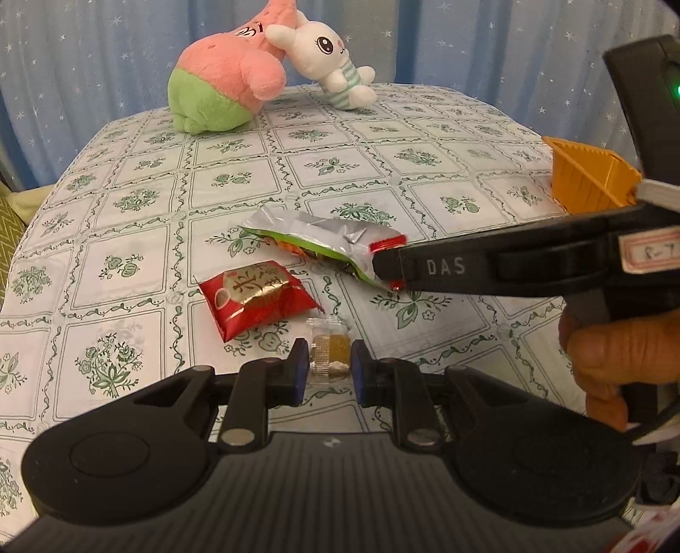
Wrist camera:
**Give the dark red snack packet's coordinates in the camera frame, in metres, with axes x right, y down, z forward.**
(-0.038, 0.013, 0.163)

